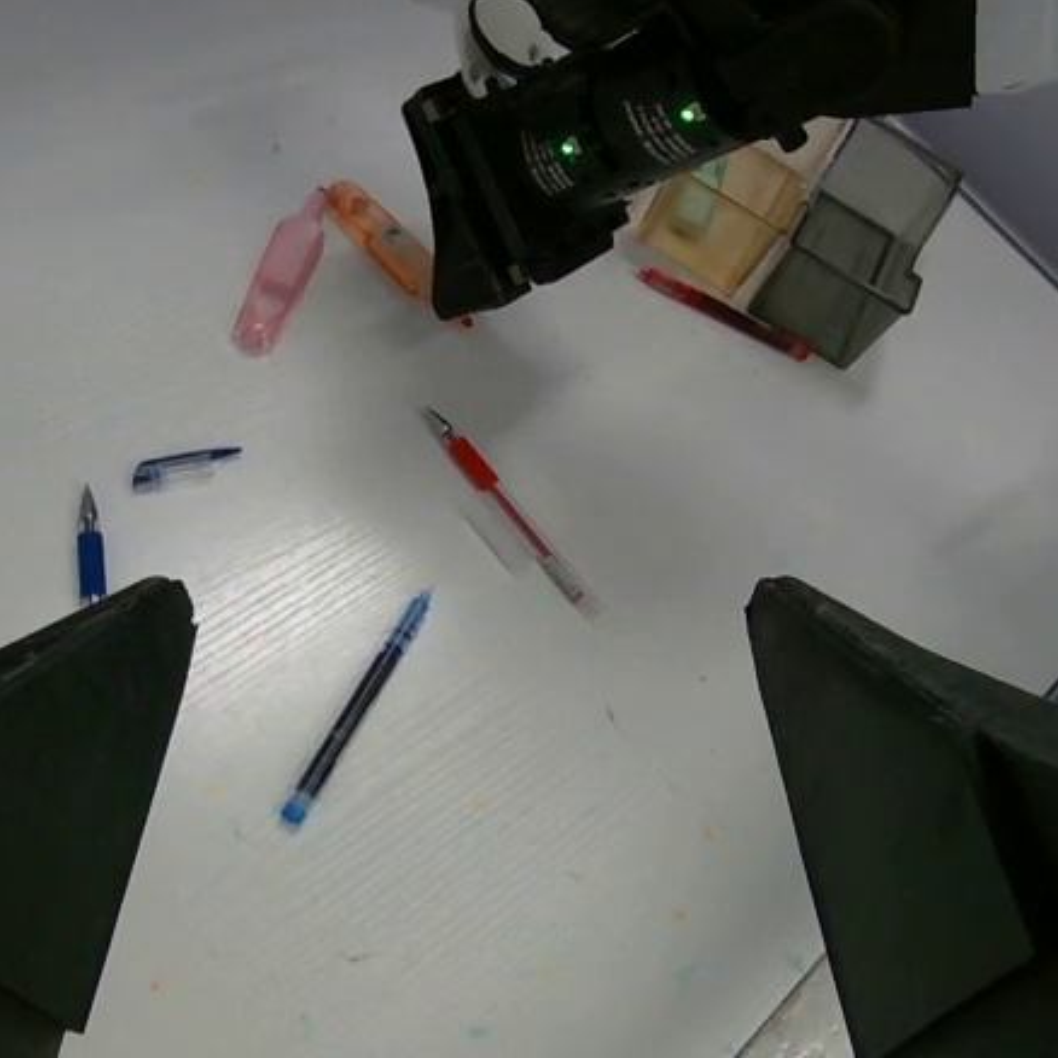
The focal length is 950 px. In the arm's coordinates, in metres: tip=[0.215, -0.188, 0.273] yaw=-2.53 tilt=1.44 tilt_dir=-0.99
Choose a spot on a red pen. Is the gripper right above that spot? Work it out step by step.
Red pen: pixel (479, 472)
Where the gripper would land: (316, 873)
Error right in the picture ≈ 0.061 m
Error up in the picture ≈ 0.188 m
Picture right, in the arm's axes = (cos(yaw), sin(yaw)) = (cos(-2.53), sin(-2.53)) = (-0.819, -0.574)
Picture up, in the arm's axes = (-sin(yaw), cos(yaw)) = (0.574, -0.819)
Move = error right · picture right + error up · picture up = 0.061 · (-0.819, -0.574) + 0.188 · (0.574, -0.819) = (0.058, -0.189) m
Target = tip + move = (0.215, -0.188) + (0.058, -0.189) = (0.273, -0.377) m
Distance to move = √(0.058² + (-0.189)²) = 0.198 m
Lined up (within 0.02 m)? 0.198 ≥ 0.02, so no
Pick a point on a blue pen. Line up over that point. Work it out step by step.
Blue pen: pixel (378, 677)
Where the gripper would land: (316, 873)
Error right in the picture ≈ 0.018 m
Error up in the picture ≈ 0.080 m
Picture right, in the arm's axes = (cos(yaw), sin(yaw)) = (cos(-2.53), sin(-2.53)) = (-0.819, -0.574)
Picture up, in the arm's axes = (-sin(yaw), cos(yaw)) = (0.574, -0.819)
Move = error right · picture right + error up · picture up = 0.018 · (-0.819, -0.574) + 0.080 · (0.574, -0.819) = (0.031, -0.076) m
Target = tip + move = (0.215, -0.188) + (0.031, -0.076) = (0.246, -0.264) m
Distance to move = √(0.031² + (-0.076)²) = 0.082 m
Lined up before the move (within 0.02 m)? 0.082 ≥ 0.02, so no
